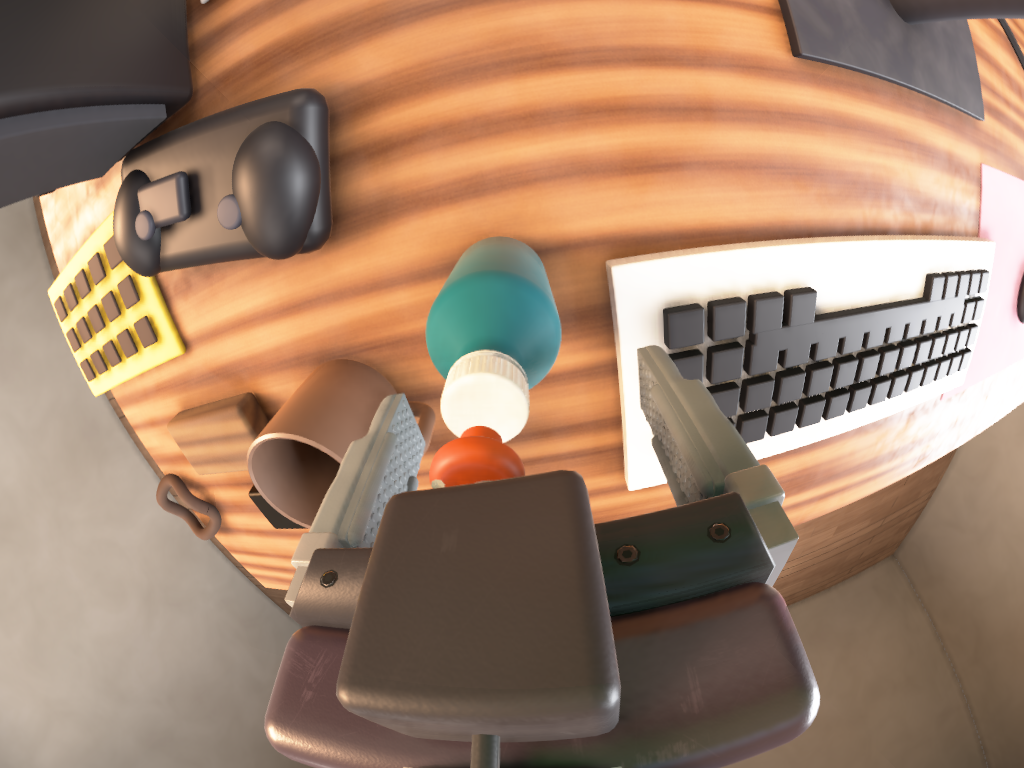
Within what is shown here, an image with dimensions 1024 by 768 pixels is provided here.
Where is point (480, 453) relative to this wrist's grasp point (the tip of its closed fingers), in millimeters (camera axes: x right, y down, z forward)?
(-12, 10, -71)

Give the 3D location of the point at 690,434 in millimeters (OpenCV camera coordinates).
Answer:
(49, 14, 98)

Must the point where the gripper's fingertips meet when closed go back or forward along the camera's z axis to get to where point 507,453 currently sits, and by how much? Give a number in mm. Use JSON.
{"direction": "back", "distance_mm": 69}

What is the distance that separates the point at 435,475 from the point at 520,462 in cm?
2.1

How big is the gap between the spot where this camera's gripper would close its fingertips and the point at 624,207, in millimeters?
150

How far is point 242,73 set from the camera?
0.161 meters

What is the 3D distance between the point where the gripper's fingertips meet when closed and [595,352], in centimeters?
13.3

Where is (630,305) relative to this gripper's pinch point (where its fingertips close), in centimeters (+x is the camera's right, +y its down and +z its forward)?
(7.1, -5.7, 7.9)

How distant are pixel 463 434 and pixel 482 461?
0.019 m

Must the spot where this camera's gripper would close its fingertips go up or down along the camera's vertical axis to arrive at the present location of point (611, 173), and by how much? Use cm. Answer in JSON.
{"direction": "up", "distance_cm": 13.7}

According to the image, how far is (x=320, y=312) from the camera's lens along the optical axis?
0.258 meters

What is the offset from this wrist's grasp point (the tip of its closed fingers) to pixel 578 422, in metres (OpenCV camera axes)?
(0.048, 0.025, 0.149)

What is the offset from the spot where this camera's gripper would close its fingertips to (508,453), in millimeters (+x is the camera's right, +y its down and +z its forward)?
(-6, 10, -68)

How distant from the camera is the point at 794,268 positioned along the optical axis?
0.714 ft

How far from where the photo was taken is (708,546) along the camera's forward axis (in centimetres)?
5.9

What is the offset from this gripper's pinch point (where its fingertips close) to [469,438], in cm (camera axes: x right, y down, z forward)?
(-1.5, 0.7, -6.8)

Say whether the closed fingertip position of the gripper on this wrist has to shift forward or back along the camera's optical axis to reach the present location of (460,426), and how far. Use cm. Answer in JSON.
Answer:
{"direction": "back", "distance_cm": 3.6}

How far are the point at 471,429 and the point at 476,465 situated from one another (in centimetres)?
1.8

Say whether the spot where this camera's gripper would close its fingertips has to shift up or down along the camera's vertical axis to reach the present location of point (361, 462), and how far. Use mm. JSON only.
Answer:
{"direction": "down", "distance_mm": 20}

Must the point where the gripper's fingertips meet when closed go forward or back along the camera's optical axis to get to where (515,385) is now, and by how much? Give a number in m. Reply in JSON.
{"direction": "back", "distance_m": 0.043}
